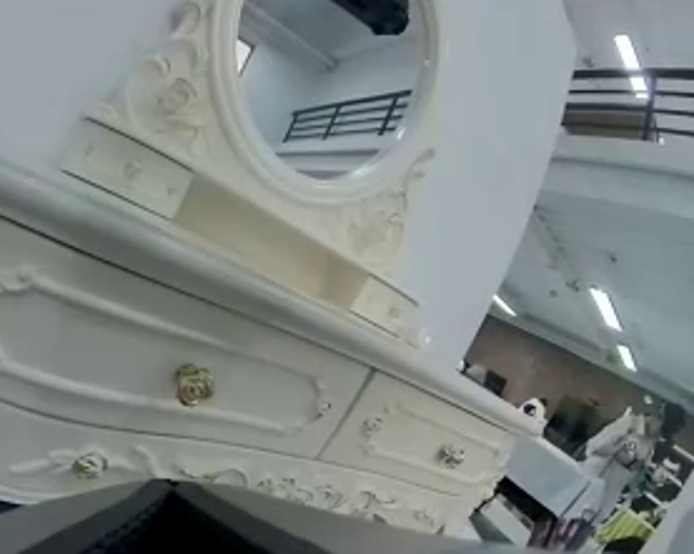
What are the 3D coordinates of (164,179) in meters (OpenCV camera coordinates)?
(-0.234, -0.137, 0.461)

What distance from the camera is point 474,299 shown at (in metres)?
1.217

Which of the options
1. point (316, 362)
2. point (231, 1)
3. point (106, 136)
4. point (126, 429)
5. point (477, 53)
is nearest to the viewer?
point (126, 429)

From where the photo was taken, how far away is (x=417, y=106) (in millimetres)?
871

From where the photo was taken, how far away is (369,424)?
43.0cm

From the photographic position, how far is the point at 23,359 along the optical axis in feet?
0.561

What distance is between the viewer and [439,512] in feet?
1.849

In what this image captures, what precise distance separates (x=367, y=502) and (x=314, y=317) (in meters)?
0.304

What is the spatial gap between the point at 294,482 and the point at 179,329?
242 millimetres

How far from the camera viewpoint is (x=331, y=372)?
0.369 m

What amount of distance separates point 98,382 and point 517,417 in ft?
1.907

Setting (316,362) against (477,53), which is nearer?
(316,362)

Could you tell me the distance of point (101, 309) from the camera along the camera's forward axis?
19.6 cm

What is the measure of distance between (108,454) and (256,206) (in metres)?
0.409

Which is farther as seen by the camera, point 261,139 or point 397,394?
point 261,139

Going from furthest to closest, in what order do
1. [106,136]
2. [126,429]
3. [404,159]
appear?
[404,159] > [106,136] > [126,429]

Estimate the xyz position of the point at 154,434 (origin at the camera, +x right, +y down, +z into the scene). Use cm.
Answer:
(-14.4, 12.9, 25.9)

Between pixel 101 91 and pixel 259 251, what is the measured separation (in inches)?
14.96

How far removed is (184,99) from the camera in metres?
0.542

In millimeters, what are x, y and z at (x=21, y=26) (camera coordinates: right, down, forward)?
(-456, -423, 386)

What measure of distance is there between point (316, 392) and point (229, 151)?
44.5cm

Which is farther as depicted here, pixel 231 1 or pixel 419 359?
pixel 231 1

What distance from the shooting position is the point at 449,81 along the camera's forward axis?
0.912 m
